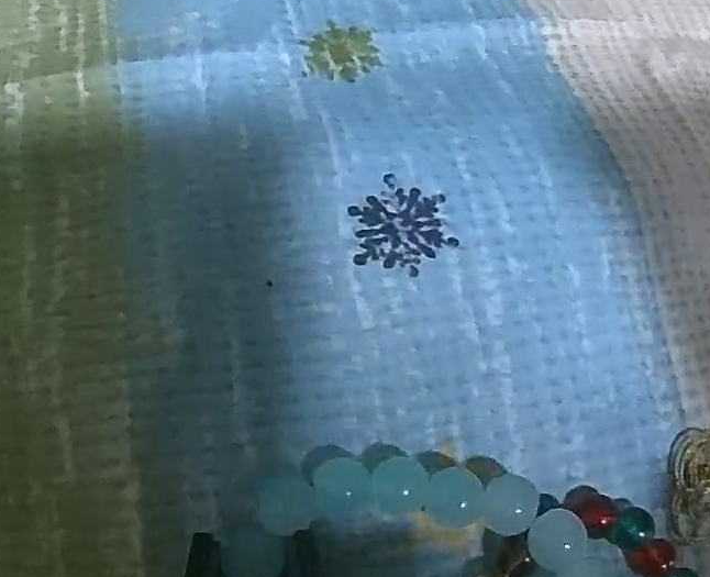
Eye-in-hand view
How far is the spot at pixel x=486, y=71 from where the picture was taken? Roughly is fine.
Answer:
17 cm.
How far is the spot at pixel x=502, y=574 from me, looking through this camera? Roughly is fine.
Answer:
12 cm.
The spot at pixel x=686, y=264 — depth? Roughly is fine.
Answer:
15 cm.
